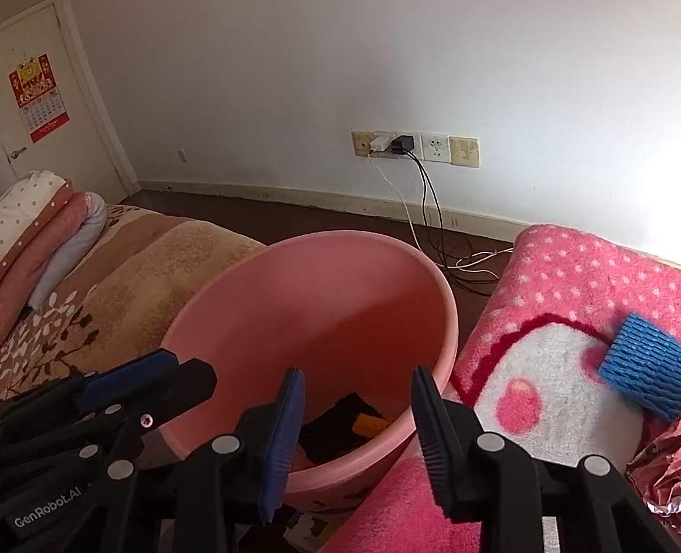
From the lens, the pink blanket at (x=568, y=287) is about 22.0 centimeters away.
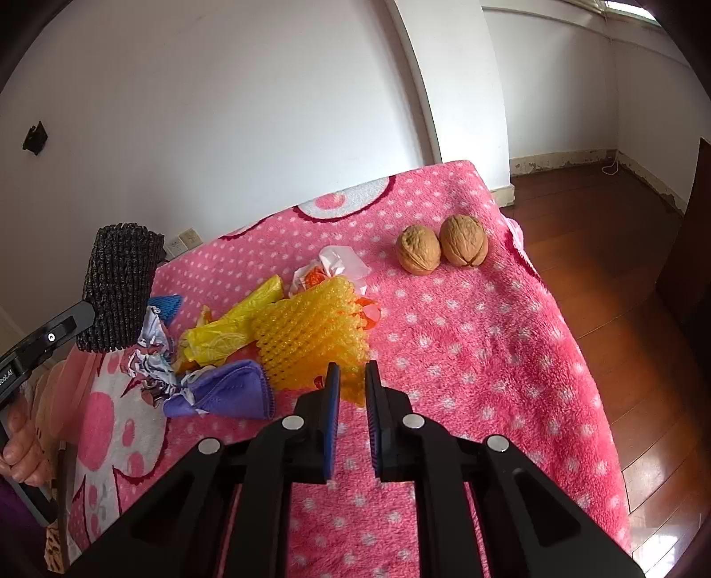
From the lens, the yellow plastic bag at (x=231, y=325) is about 18.2 centimeters away.
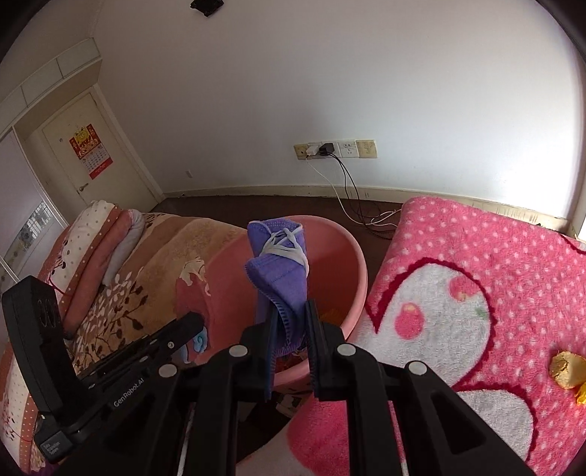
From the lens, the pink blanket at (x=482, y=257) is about 18.2 centimeters away.
